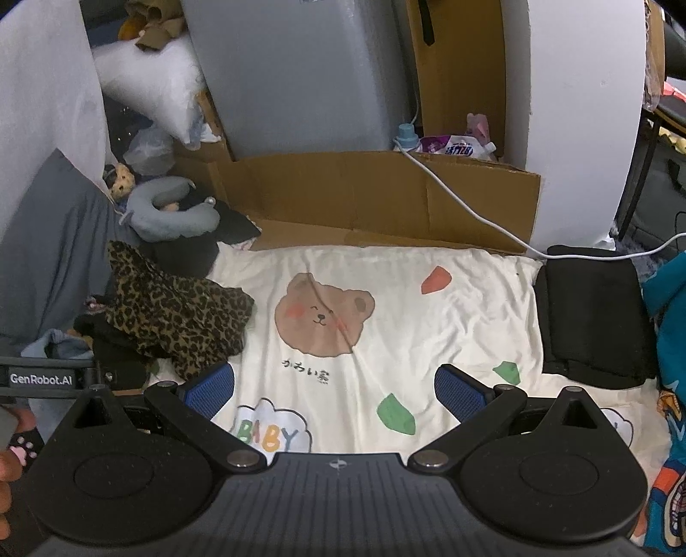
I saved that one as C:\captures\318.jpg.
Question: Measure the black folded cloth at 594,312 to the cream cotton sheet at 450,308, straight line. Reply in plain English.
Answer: A string stretched from the black folded cloth at 594,312 to the cream cotton sheet at 450,308 would measure 29.6 centimetres.

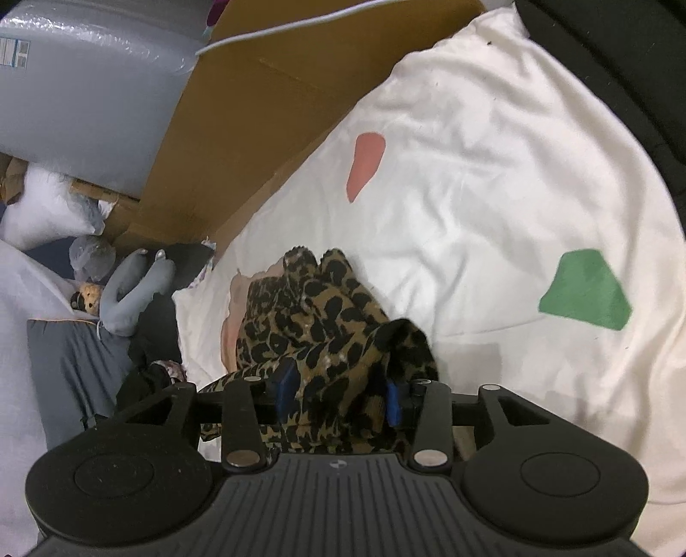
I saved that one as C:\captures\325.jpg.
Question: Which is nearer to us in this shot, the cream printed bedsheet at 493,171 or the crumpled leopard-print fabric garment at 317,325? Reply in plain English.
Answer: For the cream printed bedsheet at 493,171 versus the crumpled leopard-print fabric garment at 317,325, closer to the camera is the cream printed bedsheet.

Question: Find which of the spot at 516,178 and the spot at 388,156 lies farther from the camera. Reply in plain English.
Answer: Comparing the spot at 388,156 and the spot at 516,178, the more distant object is the spot at 388,156.

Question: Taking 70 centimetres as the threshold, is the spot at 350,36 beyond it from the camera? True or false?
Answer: False

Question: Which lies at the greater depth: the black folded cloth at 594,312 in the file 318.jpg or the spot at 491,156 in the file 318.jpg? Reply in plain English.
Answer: Between the black folded cloth at 594,312 in the file 318.jpg and the spot at 491,156 in the file 318.jpg, the more distant from the lens is the spot at 491,156 in the file 318.jpg.

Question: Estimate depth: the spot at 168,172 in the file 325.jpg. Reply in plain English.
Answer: The picture puts the spot at 168,172 in the file 325.jpg at a depth of 53.9 centimetres.

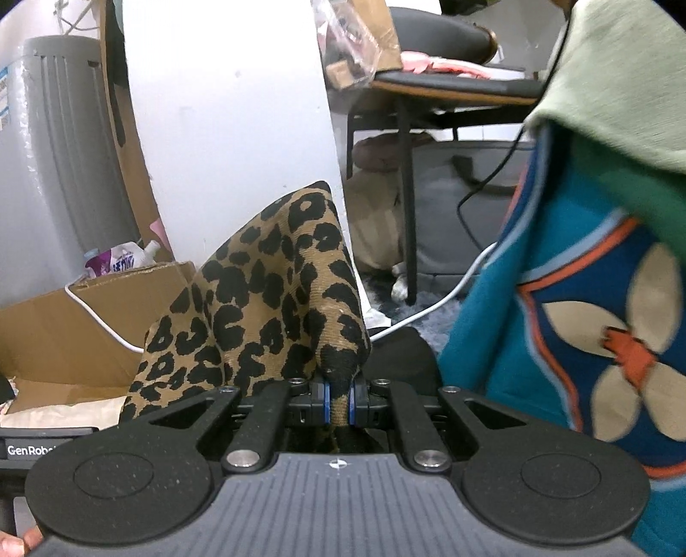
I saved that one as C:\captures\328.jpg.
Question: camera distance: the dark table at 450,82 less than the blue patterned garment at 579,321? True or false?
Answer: False

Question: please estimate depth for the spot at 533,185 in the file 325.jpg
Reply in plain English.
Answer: The camera sees the spot at 533,185 in the file 325.jpg at a depth of 16.1 centimetres.

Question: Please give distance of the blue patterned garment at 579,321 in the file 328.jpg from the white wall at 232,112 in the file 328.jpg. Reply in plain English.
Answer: distance from the blue patterned garment at 579,321 in the file 328.jpg to the white wall at 232,112 in the file 328.jpg is roughly 38.6 centimetres

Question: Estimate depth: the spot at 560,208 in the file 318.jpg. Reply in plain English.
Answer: The estimated depth of the spot at 560,208 in the file 318.jpg from the camera is 53.0 centimetres.

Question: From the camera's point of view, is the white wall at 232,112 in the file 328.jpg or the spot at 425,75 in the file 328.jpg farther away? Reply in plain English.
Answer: When the spot at 425,75 in the file 328.jpg and the white wall at 232,112 in the file 328.jpg are compared by camera distance, the farther is the spot at 425,75 in the file 328.jpg.

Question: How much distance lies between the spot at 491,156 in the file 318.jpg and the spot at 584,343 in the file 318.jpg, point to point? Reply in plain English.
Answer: The Euclidean distance from the spot at 491,156 in the file 318.jpg to the spot at 584,343 in the file 318.jpg measures 42.5 centimetres.

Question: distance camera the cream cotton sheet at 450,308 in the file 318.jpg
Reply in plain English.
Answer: Measured from the camera, the cream cotton sheet at 450,308 in the file 318.jpg is 57.9 centimetres away.

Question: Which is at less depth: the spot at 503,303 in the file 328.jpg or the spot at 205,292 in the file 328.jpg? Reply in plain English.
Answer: Depth-wise, of the spot at 503,303 in the file 328.jpg and the spot at 205,292 in the file 328.jpg, the nearer is the spot at 205,292 in the file 328.jpg.

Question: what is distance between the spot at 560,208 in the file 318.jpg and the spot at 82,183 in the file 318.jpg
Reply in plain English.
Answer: The real-world distance between the spot at 560,208 in the file 318.jpg and the spot at 82,183 in the file 318.jpg is approximately 116.9 centimetres.

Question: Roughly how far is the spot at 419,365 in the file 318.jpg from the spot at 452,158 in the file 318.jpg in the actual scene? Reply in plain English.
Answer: A string stretched from the spot at 419,365 in the file 318.jpg to the spot at 452,158 in the file 318.jpg would measure 41.4 centimetres.

